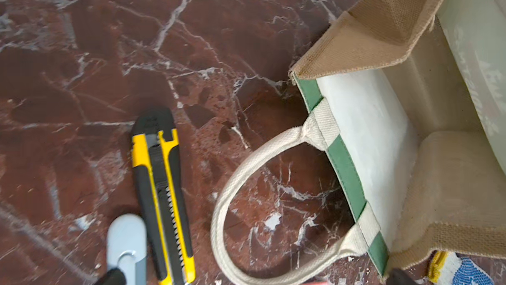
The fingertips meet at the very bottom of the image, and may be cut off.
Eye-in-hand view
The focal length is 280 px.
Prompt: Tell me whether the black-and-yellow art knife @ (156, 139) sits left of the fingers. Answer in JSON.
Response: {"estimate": true}

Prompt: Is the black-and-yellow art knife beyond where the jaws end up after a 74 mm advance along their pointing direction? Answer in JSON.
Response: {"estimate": true}

